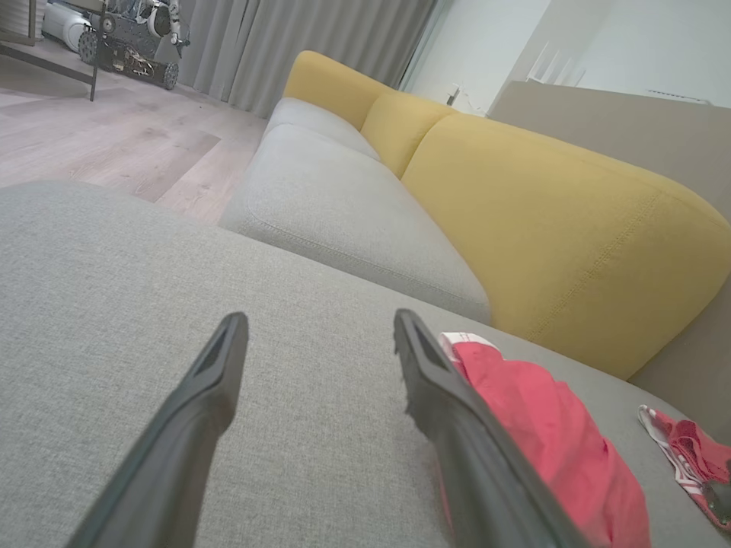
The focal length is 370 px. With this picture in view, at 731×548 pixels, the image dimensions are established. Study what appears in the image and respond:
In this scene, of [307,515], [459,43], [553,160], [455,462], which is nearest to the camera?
[455,462]

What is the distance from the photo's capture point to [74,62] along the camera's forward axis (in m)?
2.289

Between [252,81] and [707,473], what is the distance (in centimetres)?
377.6

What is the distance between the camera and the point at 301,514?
19.4cm

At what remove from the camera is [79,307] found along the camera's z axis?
234 mm

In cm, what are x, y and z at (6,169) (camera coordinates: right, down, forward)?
(-103.4, -30.9, 93.9)

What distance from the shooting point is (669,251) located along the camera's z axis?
26.87 inches

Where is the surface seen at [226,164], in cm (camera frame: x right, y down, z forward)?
(-70.5, -56.2, 184.0)

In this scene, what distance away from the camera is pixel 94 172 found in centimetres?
114.7

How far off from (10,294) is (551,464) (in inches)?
14.70

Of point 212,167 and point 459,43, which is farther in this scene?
point 459,43

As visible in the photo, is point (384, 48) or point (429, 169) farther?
point (384, 48)

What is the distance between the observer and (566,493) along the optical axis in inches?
9.25

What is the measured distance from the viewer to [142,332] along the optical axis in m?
0.241

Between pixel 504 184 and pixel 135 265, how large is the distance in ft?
2.972

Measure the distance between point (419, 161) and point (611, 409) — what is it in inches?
49.18

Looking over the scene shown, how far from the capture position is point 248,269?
0.378m

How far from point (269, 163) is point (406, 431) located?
76.8 centimetres

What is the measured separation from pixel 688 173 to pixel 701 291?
0.350 meters

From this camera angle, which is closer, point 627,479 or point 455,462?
point 455,462

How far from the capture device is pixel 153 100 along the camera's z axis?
90.75 inches

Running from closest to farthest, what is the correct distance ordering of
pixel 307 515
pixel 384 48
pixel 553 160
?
pixel 307 515 → pixel 553 160 → pixel 384 48

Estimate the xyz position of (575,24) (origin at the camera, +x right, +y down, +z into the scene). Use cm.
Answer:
(90.4, -108.2, 172.7)
